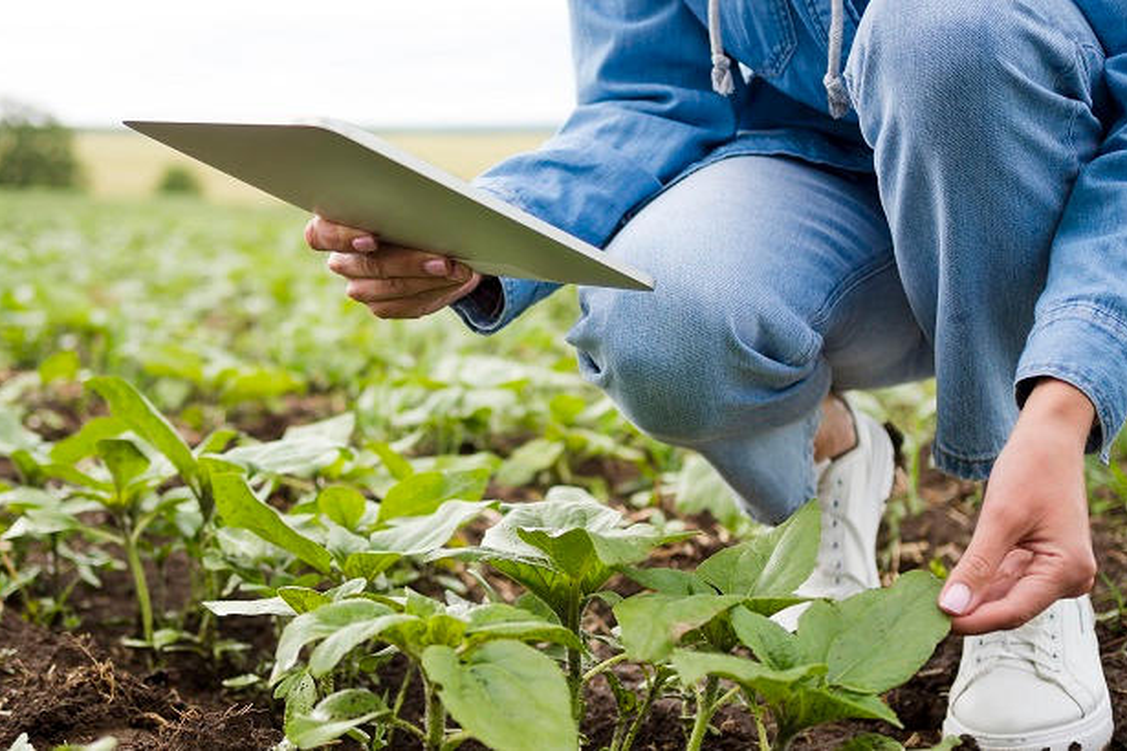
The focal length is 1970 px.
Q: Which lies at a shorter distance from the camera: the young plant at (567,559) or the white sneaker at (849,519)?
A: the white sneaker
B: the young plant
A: B
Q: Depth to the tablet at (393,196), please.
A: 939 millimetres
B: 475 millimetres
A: A
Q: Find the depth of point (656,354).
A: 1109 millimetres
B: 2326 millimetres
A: A
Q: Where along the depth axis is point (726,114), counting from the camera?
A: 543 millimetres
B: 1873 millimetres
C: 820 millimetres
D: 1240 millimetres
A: D
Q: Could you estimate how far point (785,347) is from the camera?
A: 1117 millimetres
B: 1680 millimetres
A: A
